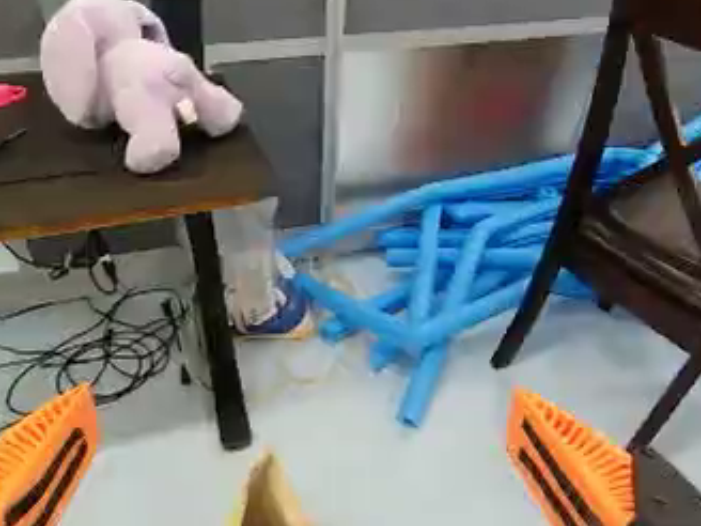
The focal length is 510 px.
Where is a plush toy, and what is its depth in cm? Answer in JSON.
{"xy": [110, 60], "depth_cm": 76.7}
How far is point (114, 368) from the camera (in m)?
1.34
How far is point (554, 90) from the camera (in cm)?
155.2
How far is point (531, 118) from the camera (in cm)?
159.4
